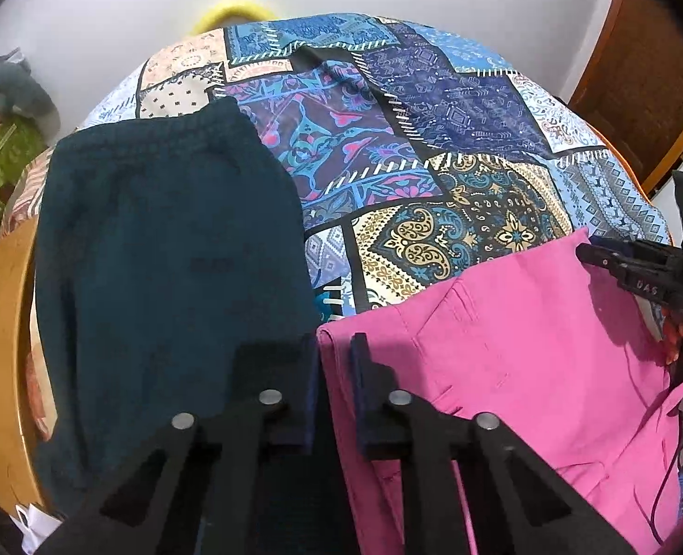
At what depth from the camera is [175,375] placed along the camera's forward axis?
0.402 ft

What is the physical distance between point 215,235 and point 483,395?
164 mm

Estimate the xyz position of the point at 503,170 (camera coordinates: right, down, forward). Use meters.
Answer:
(0.139, -0.090, 0.203)

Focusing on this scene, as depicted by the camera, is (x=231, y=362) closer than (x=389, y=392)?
No

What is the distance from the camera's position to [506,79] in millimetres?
283

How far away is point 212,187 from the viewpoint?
15.7 cm

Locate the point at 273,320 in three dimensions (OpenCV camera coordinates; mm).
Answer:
(-32, 20, 130)

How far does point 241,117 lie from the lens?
6.99 inches

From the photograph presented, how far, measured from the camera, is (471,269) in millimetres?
160

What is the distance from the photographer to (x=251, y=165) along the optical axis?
167mm

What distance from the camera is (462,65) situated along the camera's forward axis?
0.291 meters

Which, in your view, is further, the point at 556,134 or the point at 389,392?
the point at 556,134

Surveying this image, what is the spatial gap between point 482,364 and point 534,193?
0.570ft

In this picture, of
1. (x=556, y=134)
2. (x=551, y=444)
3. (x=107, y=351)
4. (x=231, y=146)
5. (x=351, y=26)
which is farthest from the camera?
(x=351, y=26)

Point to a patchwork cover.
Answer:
[404,135]

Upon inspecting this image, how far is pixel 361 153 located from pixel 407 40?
0.270 m

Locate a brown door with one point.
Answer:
(650, 74)

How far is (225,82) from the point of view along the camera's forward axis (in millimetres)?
276

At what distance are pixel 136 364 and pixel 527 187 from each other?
1.035ft
